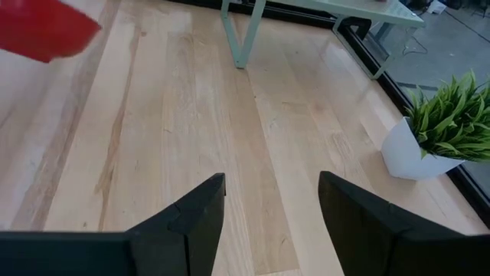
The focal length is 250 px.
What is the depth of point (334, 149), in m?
0.37
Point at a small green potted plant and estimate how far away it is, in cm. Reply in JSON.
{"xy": [438, 138], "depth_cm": 28.8}
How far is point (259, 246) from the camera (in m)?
0.25
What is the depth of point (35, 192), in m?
0.23
